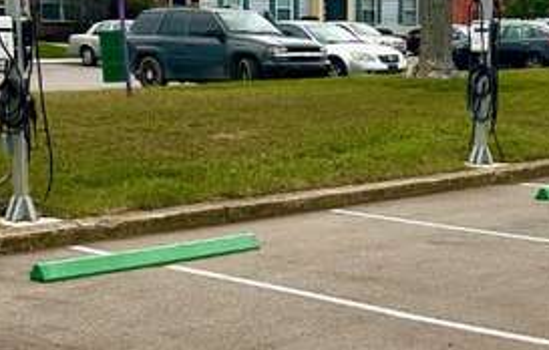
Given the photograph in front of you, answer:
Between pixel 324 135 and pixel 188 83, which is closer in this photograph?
pixel 324 135

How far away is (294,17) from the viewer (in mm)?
53594

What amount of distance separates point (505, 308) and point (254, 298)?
158cm

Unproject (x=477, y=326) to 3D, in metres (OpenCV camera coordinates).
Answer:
(1.16, 0.87, 6.90)

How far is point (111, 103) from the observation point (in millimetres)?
16044

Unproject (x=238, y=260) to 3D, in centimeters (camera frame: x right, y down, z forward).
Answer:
(-26, 62, 897)

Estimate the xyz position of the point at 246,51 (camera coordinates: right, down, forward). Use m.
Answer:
(-0.53, -2.36, 23.64)

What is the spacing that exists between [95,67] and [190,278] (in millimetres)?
27943

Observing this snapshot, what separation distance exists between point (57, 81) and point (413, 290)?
20910 mm

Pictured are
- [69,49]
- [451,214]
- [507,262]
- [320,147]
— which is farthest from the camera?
[69,49]

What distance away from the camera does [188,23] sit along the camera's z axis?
80.0 feet

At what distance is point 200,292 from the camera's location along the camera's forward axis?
25.9 ft

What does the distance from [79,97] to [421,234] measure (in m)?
8.38

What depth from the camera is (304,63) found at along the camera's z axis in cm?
2381

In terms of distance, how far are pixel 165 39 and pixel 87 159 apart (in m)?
12.6

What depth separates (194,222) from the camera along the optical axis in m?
10.5

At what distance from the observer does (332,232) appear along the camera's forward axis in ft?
33.4

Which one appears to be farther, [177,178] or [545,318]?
[177,178]

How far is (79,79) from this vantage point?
28.8 m

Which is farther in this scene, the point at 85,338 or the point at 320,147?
the point at 320,147

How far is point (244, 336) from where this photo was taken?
6779 millimetres

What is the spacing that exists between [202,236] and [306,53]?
14.2 metres

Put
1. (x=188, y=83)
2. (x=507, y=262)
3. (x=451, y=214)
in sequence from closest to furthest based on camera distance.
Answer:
(x=507, y=262), (x=451, y=214), (x=188, y=83)
